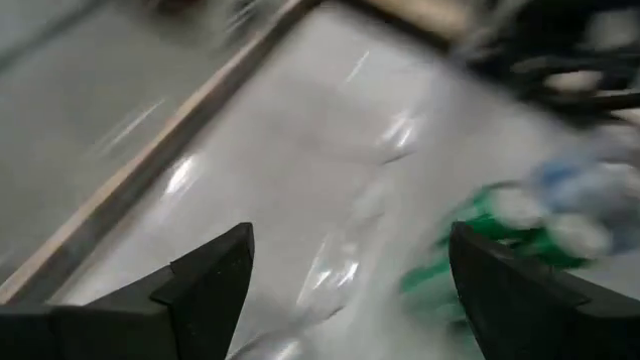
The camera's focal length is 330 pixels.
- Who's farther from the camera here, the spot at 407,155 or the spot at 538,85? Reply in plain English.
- The spot at 538,85, I'd say.
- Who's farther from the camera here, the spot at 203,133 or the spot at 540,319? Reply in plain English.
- The spot at 203,133, I'd say.
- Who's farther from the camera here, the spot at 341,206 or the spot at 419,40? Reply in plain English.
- The spot at 419,40, I'd say.
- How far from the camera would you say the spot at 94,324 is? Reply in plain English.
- Maybe 43 mm.
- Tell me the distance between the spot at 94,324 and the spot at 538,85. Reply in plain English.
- Roughly 714 mm in a straight line.
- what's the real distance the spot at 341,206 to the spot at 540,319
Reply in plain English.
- 353 mm
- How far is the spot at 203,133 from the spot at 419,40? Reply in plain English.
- Just about 429 mm.
